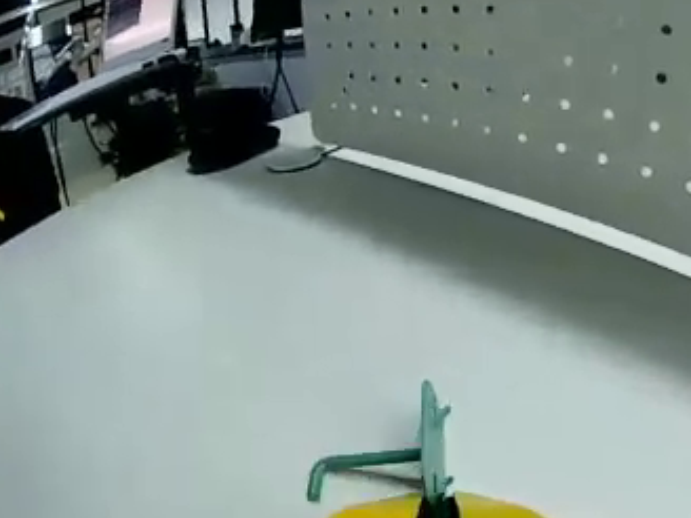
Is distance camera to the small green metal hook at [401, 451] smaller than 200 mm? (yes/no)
yes
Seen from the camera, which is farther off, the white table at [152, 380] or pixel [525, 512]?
the white table at [152, 380]
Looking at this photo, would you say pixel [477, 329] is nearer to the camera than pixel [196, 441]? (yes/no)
no
